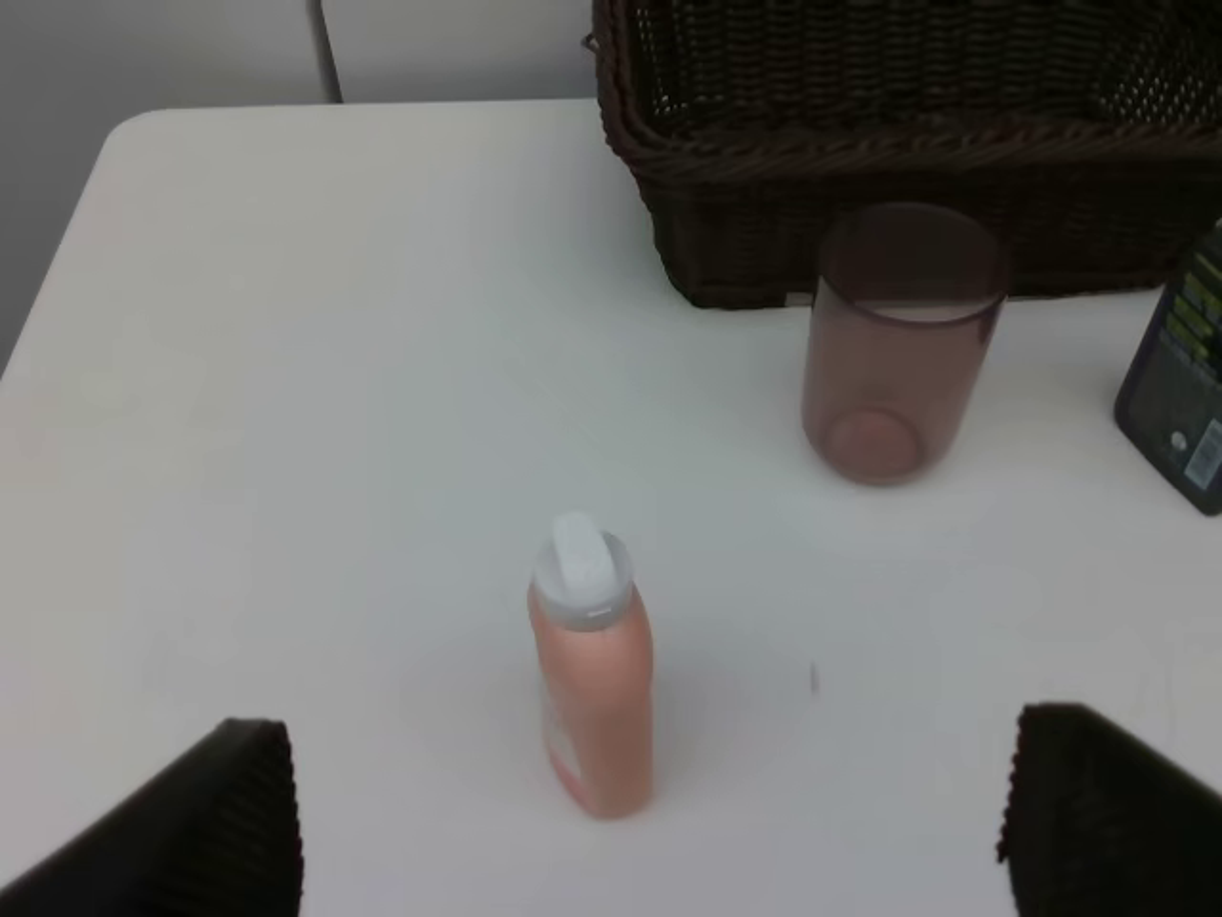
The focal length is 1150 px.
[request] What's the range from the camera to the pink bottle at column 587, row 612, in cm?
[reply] That's 31.1 cm.
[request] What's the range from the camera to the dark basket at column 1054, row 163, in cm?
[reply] That's 45.7 cm.
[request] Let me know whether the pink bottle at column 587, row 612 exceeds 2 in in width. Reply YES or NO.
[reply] NO.
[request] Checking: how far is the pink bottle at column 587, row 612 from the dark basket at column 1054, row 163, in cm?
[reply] Approximately 28.0 cm.
